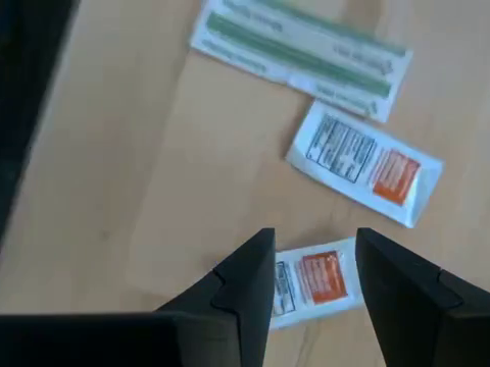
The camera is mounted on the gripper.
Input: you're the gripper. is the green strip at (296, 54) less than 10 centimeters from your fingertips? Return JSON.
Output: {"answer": true}
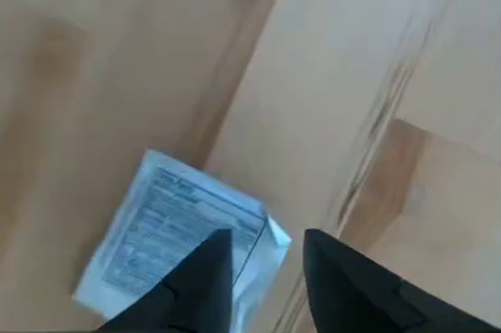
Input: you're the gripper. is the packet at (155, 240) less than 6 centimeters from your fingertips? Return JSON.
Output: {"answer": true}
